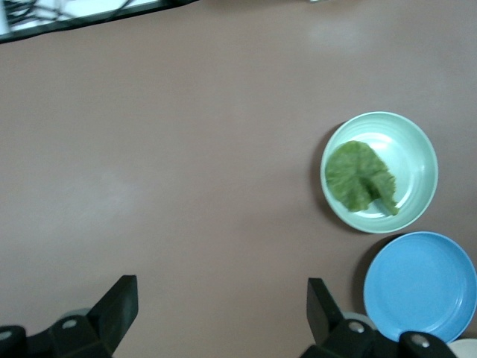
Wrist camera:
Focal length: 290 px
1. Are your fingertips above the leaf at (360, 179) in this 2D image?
no
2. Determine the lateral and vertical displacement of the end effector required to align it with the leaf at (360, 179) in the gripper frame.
right by 21 cm, up by 4 cm
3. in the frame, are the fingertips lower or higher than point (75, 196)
lower
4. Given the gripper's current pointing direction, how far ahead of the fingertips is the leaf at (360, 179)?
32 cm
